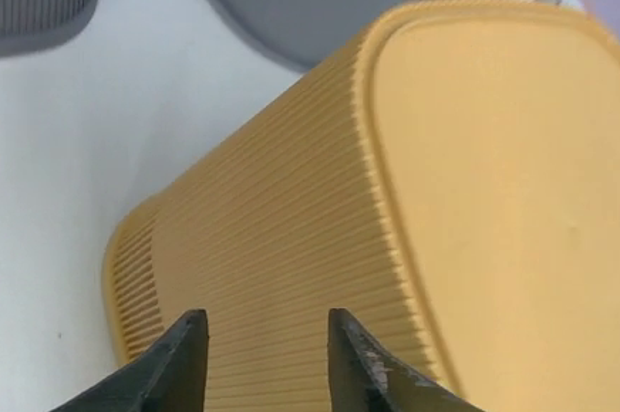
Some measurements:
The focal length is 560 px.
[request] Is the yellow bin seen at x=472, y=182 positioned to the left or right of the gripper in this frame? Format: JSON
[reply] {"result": "right"}
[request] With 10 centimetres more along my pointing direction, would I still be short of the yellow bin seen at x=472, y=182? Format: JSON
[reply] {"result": false}
